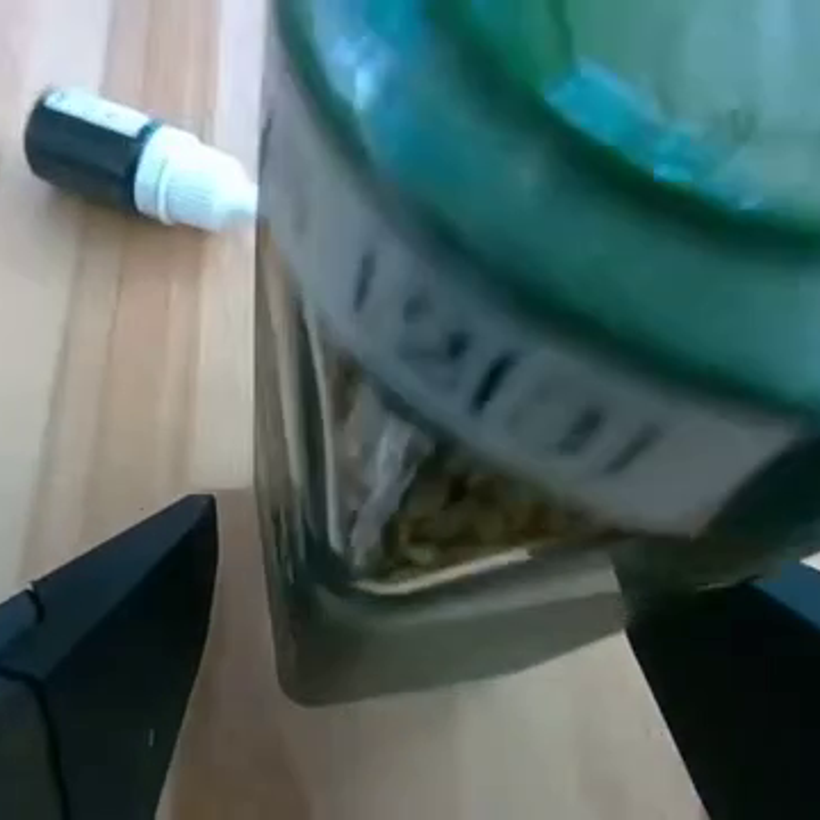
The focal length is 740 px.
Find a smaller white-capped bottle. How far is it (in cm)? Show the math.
Position in the image: (101, 149)
Opposite edges: (128, 208), (156, 121)
Span in the image = sqrt((156 - 128)^2 + (208 - 121)^2) = 91 px
Actual span: about 1.8 cm
Depth = focal length * actual span / span in the image = 740 * 1.8 / 91 = 14.6 cm
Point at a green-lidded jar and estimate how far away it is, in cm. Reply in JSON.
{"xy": [673, 276], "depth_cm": 4.3}
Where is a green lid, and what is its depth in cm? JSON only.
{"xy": [755, 183], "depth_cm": 4.4}
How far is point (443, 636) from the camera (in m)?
0.085
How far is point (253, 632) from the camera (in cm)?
12.1
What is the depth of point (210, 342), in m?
0.143
